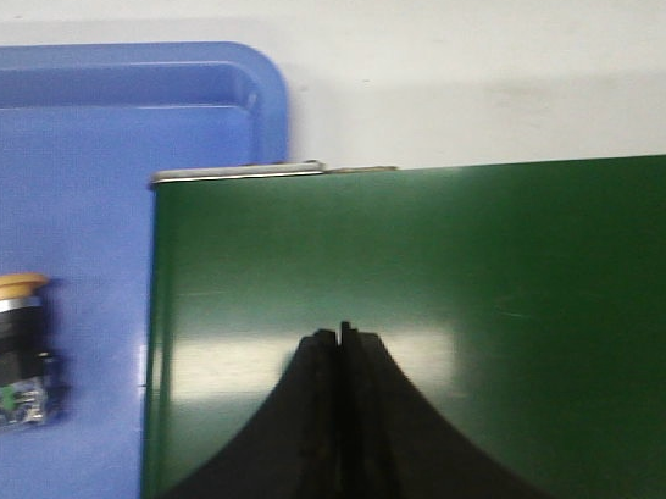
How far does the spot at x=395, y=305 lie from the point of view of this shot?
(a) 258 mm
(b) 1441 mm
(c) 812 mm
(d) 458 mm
a
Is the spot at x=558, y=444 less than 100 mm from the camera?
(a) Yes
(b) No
b
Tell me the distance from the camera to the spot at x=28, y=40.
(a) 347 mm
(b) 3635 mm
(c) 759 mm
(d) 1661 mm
a
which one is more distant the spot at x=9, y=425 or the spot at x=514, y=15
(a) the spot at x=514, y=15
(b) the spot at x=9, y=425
a
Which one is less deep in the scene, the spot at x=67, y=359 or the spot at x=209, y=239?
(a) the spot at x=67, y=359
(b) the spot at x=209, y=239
b
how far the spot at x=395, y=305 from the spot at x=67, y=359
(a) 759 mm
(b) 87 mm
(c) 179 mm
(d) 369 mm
c
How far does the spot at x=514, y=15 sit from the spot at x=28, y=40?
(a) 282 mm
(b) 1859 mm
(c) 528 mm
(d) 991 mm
a
